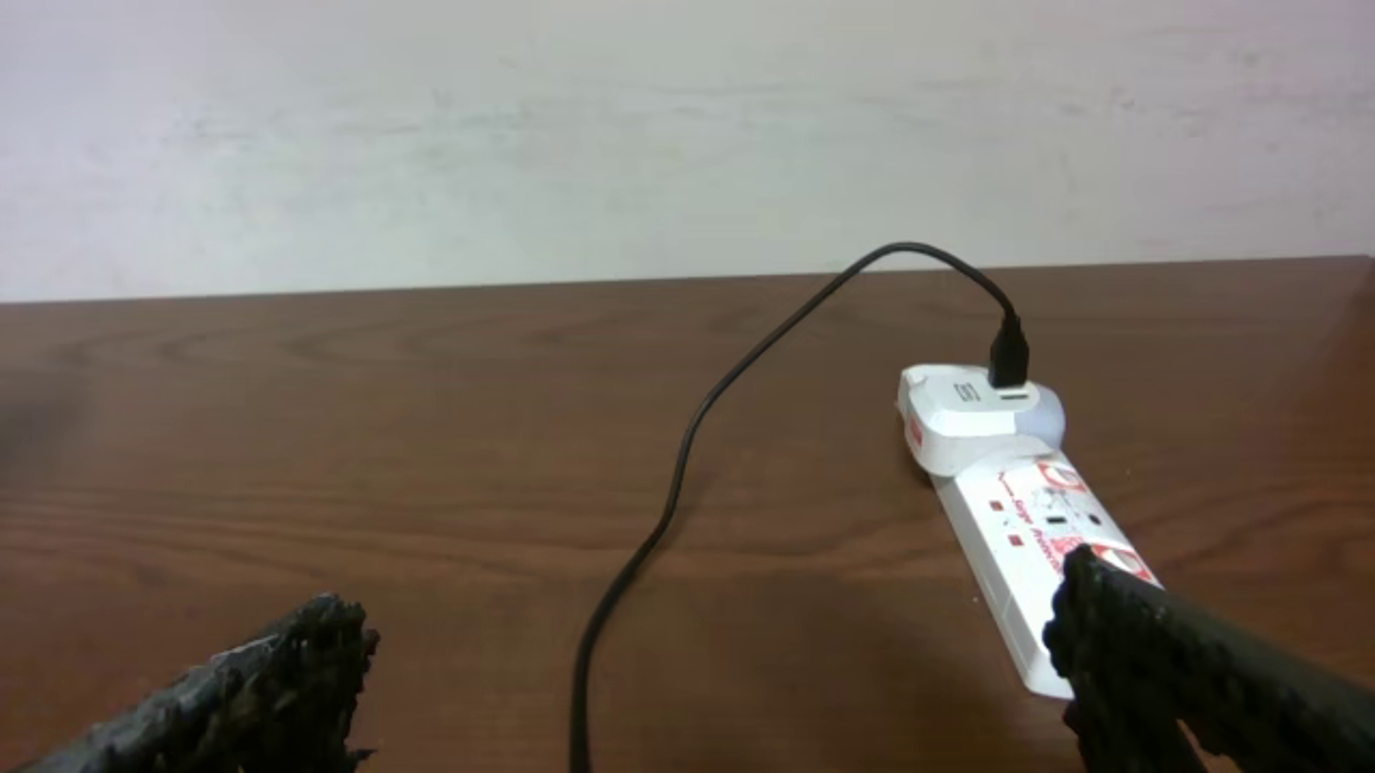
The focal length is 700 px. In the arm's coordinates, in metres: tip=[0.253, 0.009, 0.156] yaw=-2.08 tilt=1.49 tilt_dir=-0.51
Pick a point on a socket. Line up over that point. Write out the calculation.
Socket: pixel (1021, 527)
Going straight down, the gripper lands: below the image
Gap right in the image ≈ 0.144 m
Gap up in the image ≈ 0.170 m
Image right, in the arm's axes = (cos(yaw), sin(yaw)) = (cos(-2.08), sin(-2.08)) = (-0.487, -0.873)
Image up, in the arm's axes = (-sin(yaw), cos(yaw)) = (0.873, -0.487)
Move = gap right × image right + gap up × image up = 0.144 × (-0.487, -0.873) + 0.170 × (0.873, -0.487) = (0.078, -0.209) m
Target = tip + move = (0.253, 0.009) + (0.078, -0.209) = (0.331, -0.200) m
Length of the move = √(0.078² + (-0.209)²) = 0.223 m
Lined up already (within 0.02 m)? 0.223 ≥ 0.02, so no
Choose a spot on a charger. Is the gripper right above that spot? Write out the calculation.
Charger: pixel (643, 546)
Going straight down, the gripper lands: below the image
Gap right in the image ≈ -0.025 m
Gap up in the image ≈ 0.191 m
Image right, in the arm's axes = (cos(yaw), sin(yaw)) = (cos(-2.08), sin(-2.08)) = (-0.487, -0.873)
Image up, in the arm's axes = (-sin(yaw), cos(yaw)) = (0.873, -0.487)
Move = gap right × image right + gap up × image up = -0.025 × (-0.487, -0.873) + 0.191 × (0.873, -0.487) = (0.179, -0.071) m
Target = tip + move = (0.253, 0.009) + (0.179, -0.071) = (0.432, -0.062) m
Length of the move = √(0.179² + (-0.071)²) = 0.193 m
Lined up (within 0.02 m)? 0.193 ≥ 0.02, so no
